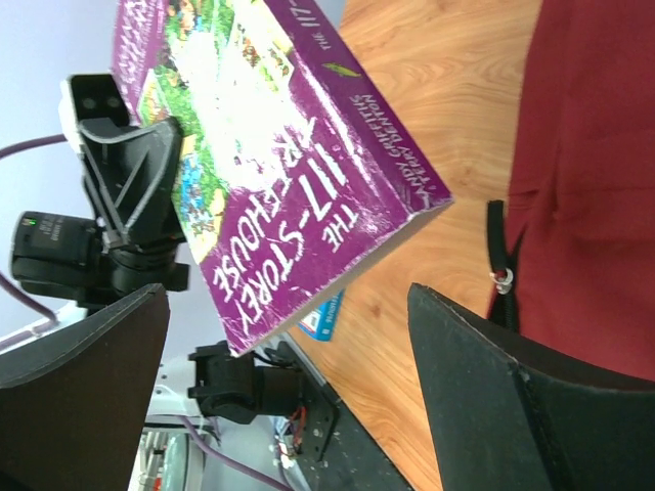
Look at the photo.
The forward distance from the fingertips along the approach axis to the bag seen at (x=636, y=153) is 8 centimeters.
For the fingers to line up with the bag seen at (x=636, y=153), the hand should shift 17 centimeters right.
